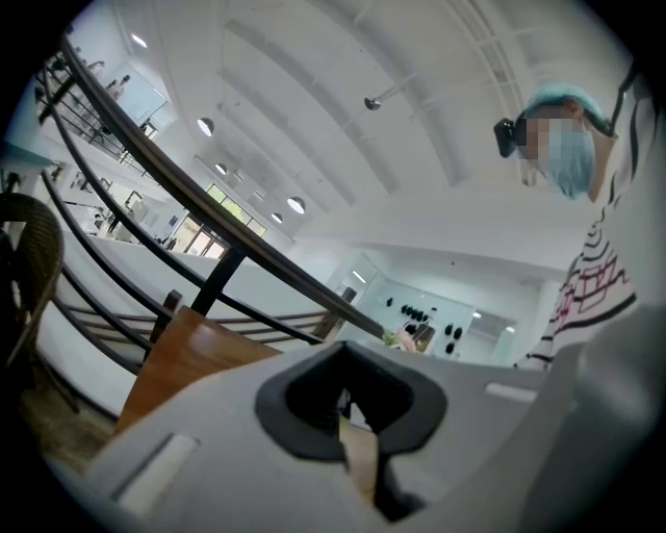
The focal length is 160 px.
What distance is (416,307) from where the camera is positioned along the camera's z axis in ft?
13.68

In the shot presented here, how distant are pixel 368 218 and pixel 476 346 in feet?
13.91

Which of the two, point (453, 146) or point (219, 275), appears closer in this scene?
point (219, 275)

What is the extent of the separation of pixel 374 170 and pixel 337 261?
97.79 inches

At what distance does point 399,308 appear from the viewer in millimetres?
4475

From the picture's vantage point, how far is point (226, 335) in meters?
0.47

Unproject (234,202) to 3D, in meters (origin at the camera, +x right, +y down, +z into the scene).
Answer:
(-3.964, -2.441, 5.079)

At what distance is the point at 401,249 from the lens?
2.69m

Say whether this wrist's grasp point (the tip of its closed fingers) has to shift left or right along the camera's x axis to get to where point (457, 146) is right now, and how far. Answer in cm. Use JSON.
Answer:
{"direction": "right", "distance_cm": 214.0}

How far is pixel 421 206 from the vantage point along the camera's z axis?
281.4cm

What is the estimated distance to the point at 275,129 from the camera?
11.398ft

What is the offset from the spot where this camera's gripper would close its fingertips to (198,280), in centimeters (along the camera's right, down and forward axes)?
(-58.9, 0.4, 41.0)

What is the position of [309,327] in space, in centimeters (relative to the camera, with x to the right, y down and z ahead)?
(-45.3, 93.1, 229.1)

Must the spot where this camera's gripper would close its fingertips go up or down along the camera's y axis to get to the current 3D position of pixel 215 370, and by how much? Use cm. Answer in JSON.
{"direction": "down", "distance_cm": 21.7}

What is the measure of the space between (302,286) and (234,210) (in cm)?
634.5

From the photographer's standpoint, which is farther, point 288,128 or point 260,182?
point 260,182

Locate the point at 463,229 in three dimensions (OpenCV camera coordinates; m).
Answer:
(1.854, -0.555, 1.956)

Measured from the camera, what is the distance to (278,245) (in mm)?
5928

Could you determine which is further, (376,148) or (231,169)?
(231,169)

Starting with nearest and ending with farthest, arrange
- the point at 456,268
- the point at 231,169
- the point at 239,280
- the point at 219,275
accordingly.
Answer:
the point at 219,275
the point at 239,280
the point at 456,268
the point at 231,169

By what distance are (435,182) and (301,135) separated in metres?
3.63

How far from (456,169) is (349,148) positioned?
2471mm

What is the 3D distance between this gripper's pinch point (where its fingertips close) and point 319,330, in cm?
246.1

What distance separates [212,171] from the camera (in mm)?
4151

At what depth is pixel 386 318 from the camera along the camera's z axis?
14.917 ft

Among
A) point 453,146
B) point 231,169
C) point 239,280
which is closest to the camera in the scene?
point 239,280

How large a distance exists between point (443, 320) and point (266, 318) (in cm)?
433.1
